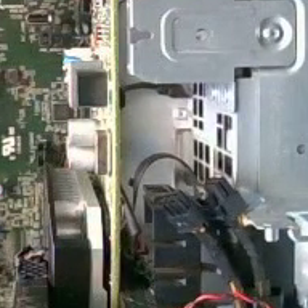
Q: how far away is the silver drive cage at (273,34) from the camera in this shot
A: 327mm.
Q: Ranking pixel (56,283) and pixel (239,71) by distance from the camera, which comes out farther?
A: Pixel (239,71).
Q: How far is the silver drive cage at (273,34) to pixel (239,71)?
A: 25mm.
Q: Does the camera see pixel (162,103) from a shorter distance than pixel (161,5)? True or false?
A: False.
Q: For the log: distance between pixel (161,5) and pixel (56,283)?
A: 209mm.
